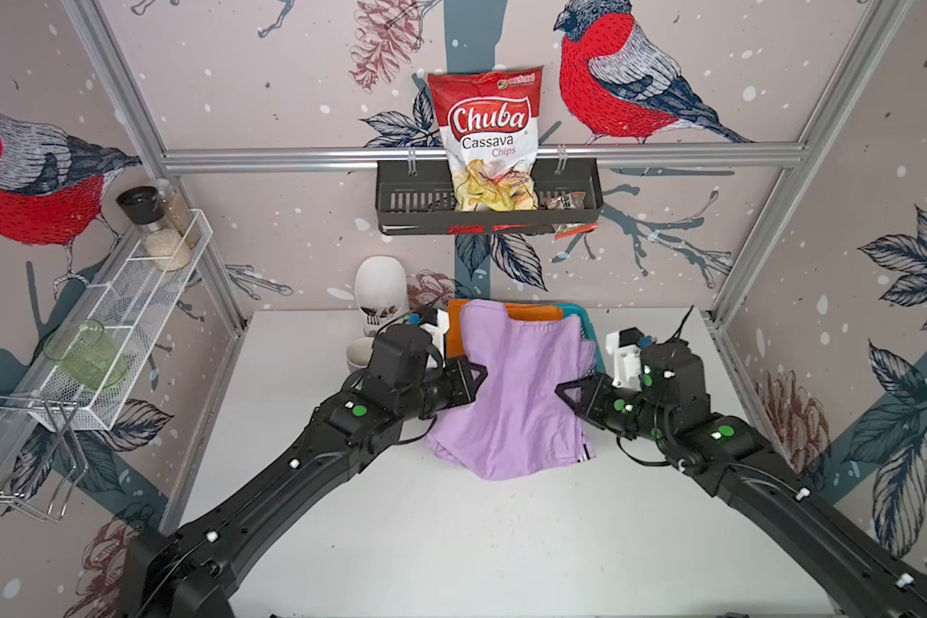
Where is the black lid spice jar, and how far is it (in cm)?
(145, 206), 79.8 cm
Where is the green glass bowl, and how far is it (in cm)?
(90, 356), 67.8 cm
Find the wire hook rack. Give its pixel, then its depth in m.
(24, 451), 0.688 m
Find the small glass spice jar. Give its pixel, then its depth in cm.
(178, 213), 87.0 cm
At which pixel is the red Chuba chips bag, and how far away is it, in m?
(488, 120), 0.813 m
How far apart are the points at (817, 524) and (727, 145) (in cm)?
76.3
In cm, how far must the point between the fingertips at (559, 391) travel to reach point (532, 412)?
5.4
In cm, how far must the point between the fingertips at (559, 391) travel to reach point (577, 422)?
6.2
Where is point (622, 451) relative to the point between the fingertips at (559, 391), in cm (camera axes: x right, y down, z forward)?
6.0, 7.2, -11.2
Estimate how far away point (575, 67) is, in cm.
86.5
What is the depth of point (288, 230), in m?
1.105
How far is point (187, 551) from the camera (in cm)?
42.7
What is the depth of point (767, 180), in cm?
103.5
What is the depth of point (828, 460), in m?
0.932
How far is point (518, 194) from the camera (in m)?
0.889
